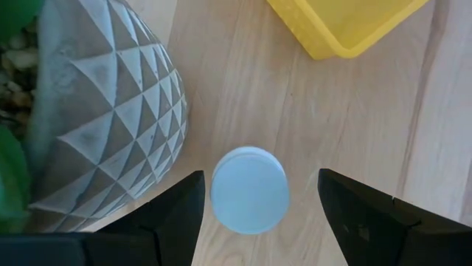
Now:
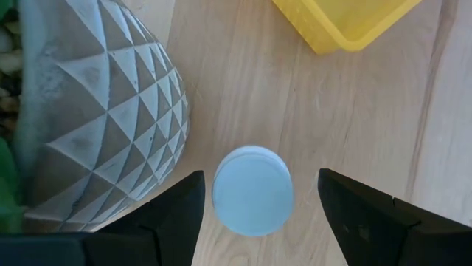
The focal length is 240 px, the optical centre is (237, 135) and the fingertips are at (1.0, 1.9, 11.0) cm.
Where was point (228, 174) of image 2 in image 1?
[226, 173]
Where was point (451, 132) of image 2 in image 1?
[440, 137]
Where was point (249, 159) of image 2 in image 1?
[247, 159]
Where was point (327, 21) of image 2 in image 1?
[325, 28]
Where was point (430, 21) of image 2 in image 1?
[421, 33]
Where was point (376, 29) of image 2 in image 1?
[368, 39]
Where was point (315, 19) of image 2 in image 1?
[311, 28]
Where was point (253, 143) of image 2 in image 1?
[250, 144]
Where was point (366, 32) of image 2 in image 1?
[360, 41]
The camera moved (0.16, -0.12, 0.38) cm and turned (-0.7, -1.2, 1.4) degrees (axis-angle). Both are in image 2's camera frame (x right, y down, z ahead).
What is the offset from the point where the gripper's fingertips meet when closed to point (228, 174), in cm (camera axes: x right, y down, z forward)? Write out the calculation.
In image 1: (226, 173)
Lens distortion: small
With the camera's turn undone = (226, 173) rotated by (0.7, 1.2, -1.4) degrees = (232, 170)
Parallax in x = 232 - 228 = 4 px, too small to triangulate
Estimated depth ≈ 9.2 cm
Right of the camera = (x - centre x) × depth / focal length = (228 - 237) × 9.2 / 240 = -0.3 cm
Down from the camera = (y - centre y) × depth / focal length = (174 - 135) × 9.2 / 240 = 1.5 cm
Offset = (right, down, depth) - fingertips = (-0.3, 1.5, 9.2) - (1.0, 1.9, 11.0) = (-1.3, -0.4, -1.8) cm
Between the fingers? maybe
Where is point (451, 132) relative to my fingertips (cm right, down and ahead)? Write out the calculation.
In image 1: (440, 137)
Lens distortion: small
With the camera's turn undone = (440, 137) rotated by (0.7, 1.2, -1.4) degrees = (449, 129)
Parallax in y = 129 - 132 = -3 px, too small to triangulate
Estimated depth ≈ 15.2 cm
Right of the camera ≈ 13.8 cm
Down from the camera ≈ -0.2 cm
Offset = (right, down, depth) - fingertips = (13.8, -0.2, 15.2) - (1.0, 1.9, 11.0) = (12.8, -2.1, 4.2) cm
Between the fingers? no
